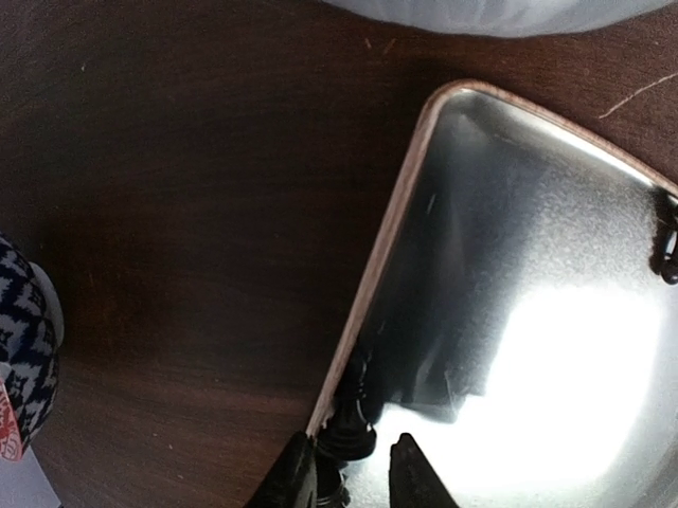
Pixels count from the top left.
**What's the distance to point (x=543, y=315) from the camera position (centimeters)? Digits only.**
9.5

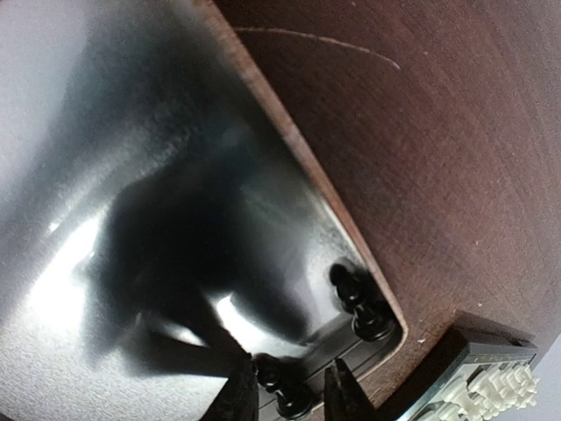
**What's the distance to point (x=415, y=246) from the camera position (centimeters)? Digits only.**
9.9

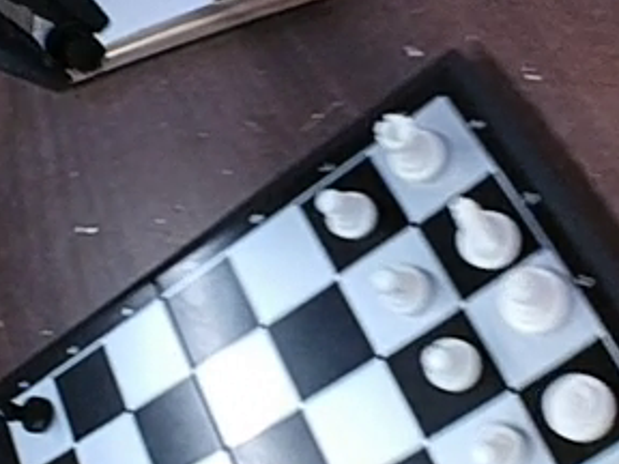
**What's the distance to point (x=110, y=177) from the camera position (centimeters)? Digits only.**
32.1

